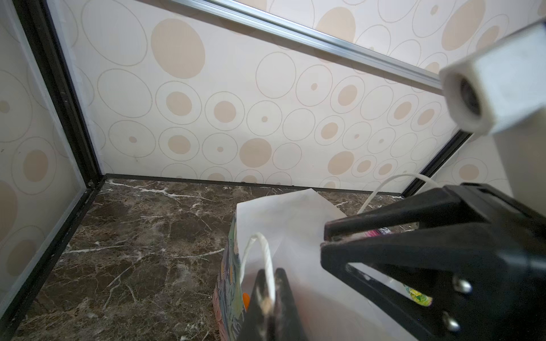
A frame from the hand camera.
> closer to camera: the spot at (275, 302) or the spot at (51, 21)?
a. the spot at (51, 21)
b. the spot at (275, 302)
b
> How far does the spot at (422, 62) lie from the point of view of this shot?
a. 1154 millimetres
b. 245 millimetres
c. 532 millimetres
c
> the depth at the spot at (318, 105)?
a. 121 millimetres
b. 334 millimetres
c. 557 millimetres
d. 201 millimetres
c
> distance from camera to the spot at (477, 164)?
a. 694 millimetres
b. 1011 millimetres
a
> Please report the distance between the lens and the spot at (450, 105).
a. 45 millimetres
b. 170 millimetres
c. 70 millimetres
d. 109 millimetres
d
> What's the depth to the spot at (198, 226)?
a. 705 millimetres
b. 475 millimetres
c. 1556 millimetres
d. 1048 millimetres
b
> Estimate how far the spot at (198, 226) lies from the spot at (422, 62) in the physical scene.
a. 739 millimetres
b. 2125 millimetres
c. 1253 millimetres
a
